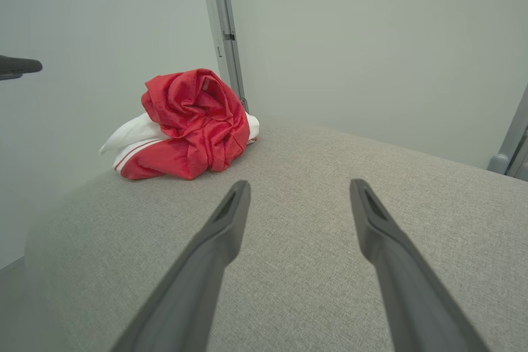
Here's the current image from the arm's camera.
**Question:** width of the garment at pixel [188, 124], in inches?
**Answer:** 8.3

**Question:** Guess how far the garment at pixel [188, 124] is from the lens. [inches]
**Answer:** 15.1

